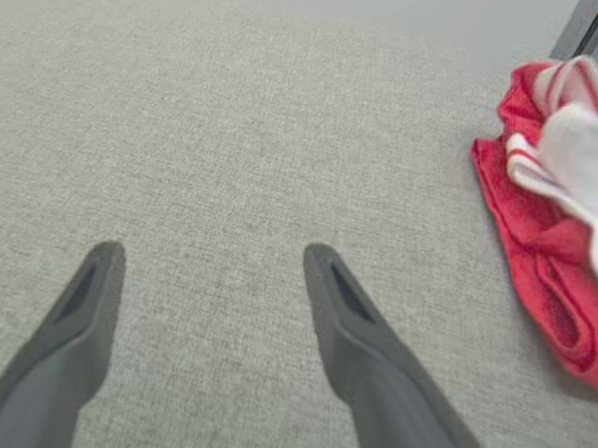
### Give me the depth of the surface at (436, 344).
0.168 meters

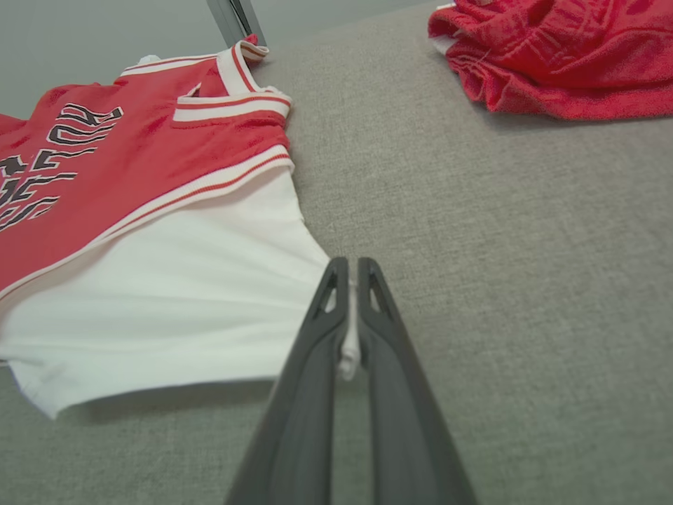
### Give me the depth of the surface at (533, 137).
0.160 meters

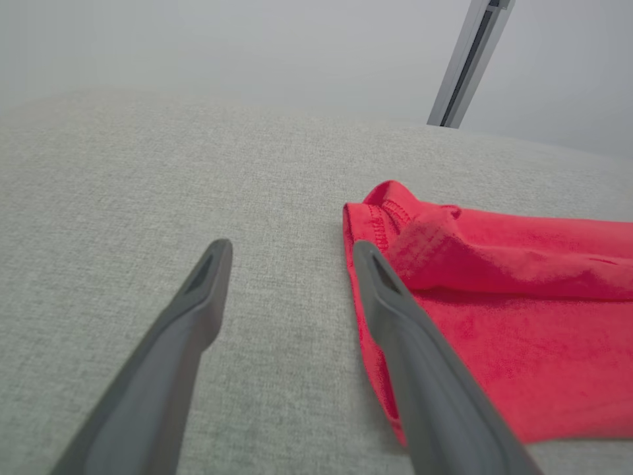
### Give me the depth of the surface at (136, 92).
0.359 meters

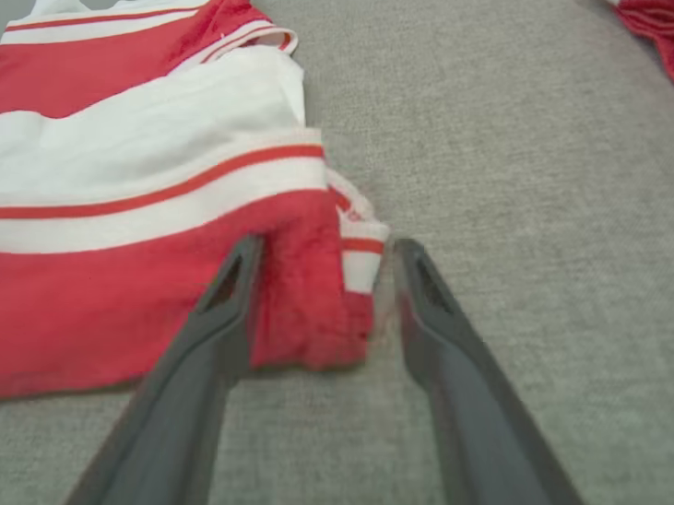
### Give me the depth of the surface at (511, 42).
0.174 meters

